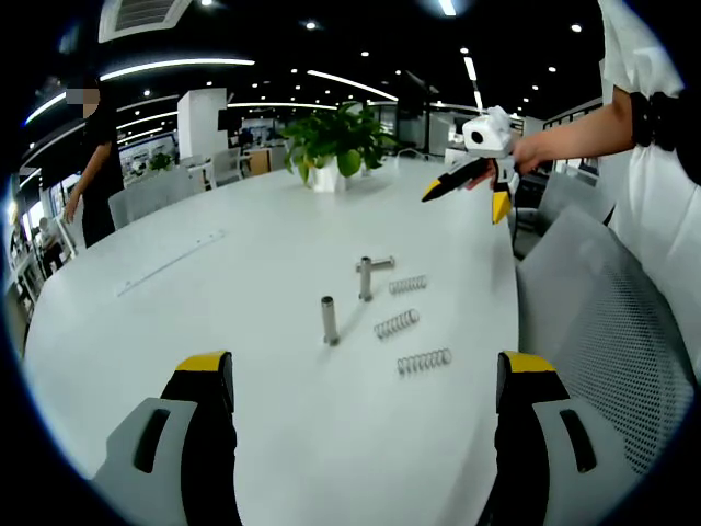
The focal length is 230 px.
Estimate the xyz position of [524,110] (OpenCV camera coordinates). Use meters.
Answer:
(4.398, -3.944, 4.120)

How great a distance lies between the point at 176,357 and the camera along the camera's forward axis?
0.18 m

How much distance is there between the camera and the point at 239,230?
1.576 feet

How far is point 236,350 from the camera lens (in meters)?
0.21

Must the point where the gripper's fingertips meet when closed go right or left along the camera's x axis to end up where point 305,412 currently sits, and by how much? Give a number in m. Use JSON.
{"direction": "left", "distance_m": 0.050}

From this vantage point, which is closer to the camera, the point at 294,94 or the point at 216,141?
the point at 216,141

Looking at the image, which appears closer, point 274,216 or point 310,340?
point 310,340

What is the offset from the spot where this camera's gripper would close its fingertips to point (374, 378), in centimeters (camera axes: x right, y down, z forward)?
(0.9, 5.4, 7.8)

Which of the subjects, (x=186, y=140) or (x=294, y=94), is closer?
(x=186, y=140)

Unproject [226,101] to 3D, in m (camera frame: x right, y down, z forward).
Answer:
(-3.416, -3.953, 4.175)

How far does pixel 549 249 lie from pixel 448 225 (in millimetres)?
263

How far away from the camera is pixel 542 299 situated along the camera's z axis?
25.5cm

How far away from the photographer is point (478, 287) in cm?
31.4

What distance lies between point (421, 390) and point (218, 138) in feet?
21.11

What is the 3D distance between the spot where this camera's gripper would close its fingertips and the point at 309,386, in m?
0.10

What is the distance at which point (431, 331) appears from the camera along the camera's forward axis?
24.5cm

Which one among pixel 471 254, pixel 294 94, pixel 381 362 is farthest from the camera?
pixel 294 94

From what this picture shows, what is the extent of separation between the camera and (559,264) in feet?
0.82

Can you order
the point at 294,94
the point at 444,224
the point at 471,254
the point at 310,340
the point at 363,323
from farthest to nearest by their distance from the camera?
the point at 294,94
the point at 444,224
the point at 471,254
the point at 363,323
the point at 310,340

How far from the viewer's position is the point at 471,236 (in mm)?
473

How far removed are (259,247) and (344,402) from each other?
1.091 ft

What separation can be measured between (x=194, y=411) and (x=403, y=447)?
15.4 centimetres

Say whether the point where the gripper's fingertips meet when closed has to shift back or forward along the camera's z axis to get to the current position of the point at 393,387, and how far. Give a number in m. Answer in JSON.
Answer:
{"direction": "forward", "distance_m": 0.070}

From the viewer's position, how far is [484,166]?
1.135 ft

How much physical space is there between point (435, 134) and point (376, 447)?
6.43 m

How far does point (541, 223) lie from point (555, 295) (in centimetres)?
147.4

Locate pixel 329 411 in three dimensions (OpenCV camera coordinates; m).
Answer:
(-0.026, 0.130, 0.163)
